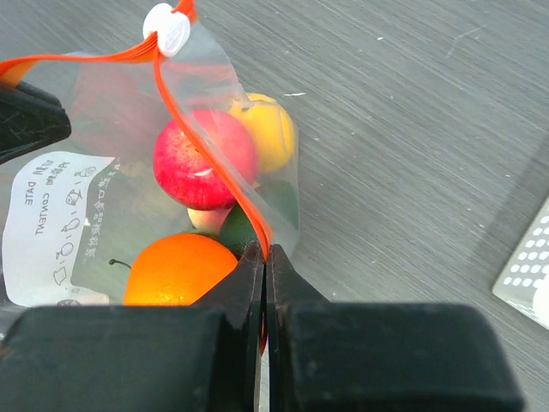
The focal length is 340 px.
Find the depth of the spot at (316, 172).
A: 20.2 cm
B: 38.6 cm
B
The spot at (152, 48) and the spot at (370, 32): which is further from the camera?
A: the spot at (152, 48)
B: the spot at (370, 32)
B
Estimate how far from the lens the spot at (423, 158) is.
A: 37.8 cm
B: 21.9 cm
A
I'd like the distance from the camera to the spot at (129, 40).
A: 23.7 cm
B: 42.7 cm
B
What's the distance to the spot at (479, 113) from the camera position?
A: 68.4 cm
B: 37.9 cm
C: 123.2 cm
B
